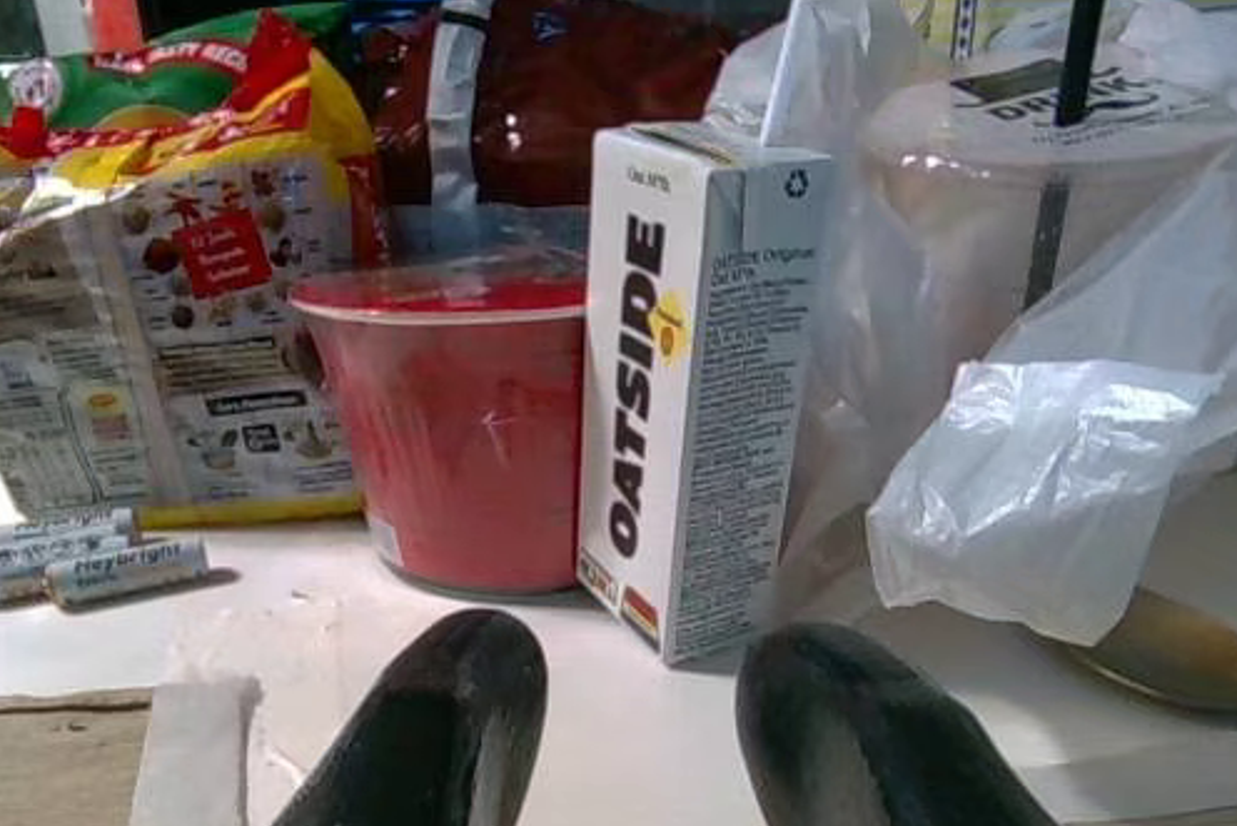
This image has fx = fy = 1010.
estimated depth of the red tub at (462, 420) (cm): 26.0
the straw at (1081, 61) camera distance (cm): 20.4
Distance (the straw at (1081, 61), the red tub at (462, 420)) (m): 0.158
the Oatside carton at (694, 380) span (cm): 12.2
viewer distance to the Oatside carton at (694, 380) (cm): 21.1
